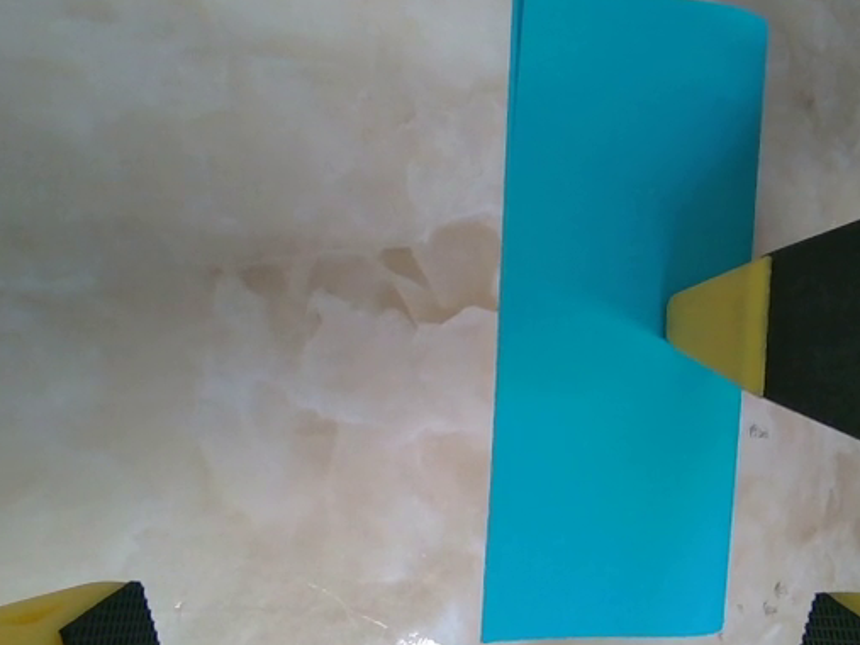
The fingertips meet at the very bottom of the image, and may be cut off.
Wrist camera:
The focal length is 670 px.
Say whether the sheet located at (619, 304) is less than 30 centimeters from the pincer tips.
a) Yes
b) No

a

